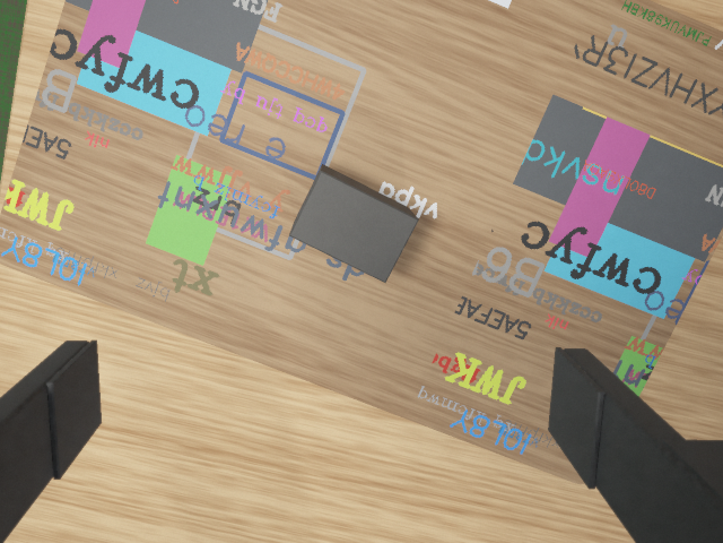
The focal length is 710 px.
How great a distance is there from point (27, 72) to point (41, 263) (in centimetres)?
11.7

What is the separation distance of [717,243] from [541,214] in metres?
0.113

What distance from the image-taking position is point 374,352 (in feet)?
1.525

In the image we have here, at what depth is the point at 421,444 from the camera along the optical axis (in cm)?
48.1

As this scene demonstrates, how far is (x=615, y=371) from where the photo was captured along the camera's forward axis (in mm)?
474

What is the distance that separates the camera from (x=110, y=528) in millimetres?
485

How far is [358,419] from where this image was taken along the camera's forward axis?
476 millimetres

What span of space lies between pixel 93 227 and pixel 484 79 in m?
0.258

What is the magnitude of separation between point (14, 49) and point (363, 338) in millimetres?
882

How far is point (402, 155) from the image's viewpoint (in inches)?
17.31

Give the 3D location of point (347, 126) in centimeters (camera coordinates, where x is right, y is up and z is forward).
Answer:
(-0.9, 8.9, 43.5)

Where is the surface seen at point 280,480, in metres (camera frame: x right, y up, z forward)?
(-0.055, -0.142, 0.482)

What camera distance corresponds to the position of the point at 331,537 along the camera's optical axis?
0.493 meters

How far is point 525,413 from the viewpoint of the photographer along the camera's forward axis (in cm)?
47.8
